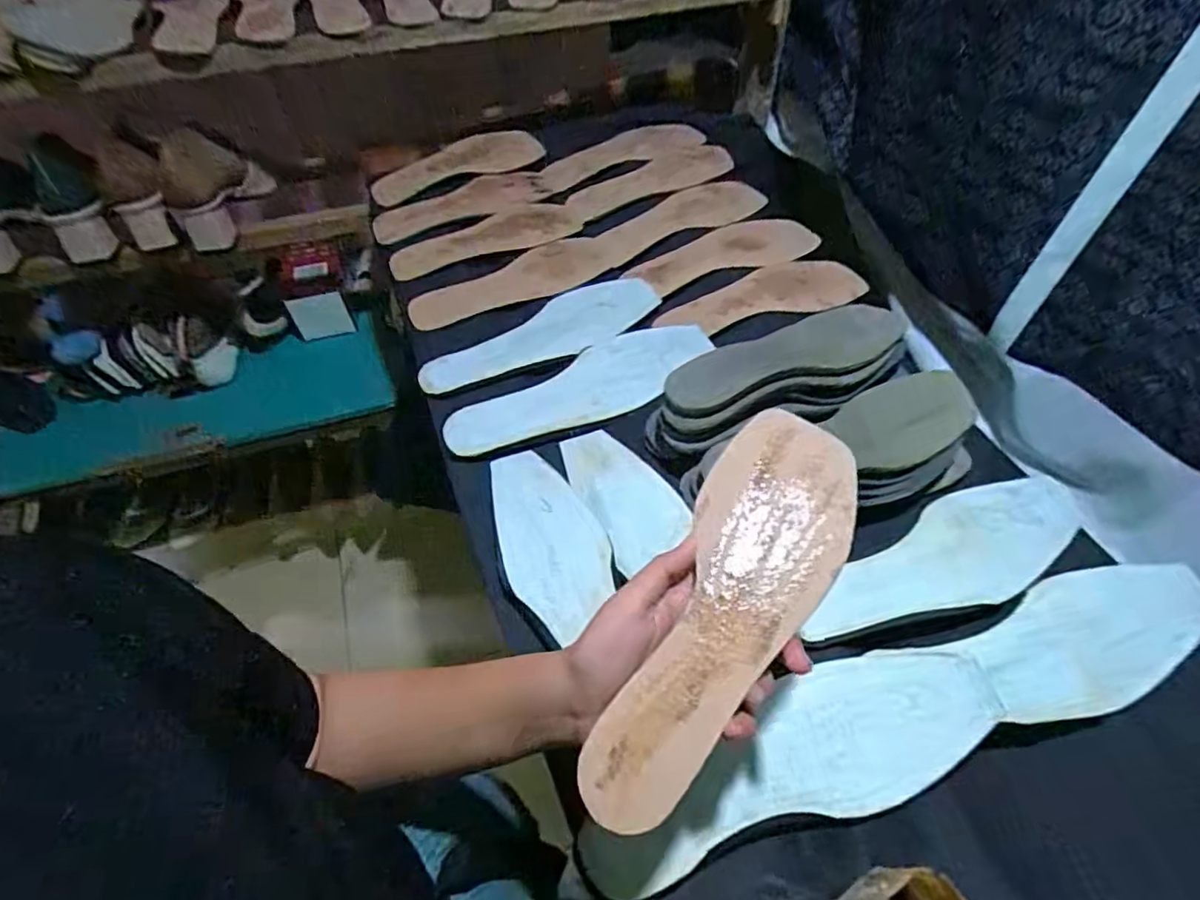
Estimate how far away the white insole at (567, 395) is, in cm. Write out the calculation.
Opposite edges: (446, 446), (708, 338)
True size ~ 27.8 cm
Apparent size = sqrt((708 - 446)**2 + (446 - 338)**2) = 283 px
Focal length ~ 590 px
Depth = focal length * true size / apparent size = 590 * 27.8 / 283 = 58.0 cm
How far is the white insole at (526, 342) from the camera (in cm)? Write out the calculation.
Opposite edges: (423, 391), (652, 287)
True size ~ 26.5 cm
Apparent size = sqrt((652 - 423)**2 + (391 - 287)**2) = 252 px
Depth = focal length * true size / apparent size = 590 * 26.5 / 252 = 62.0 cm
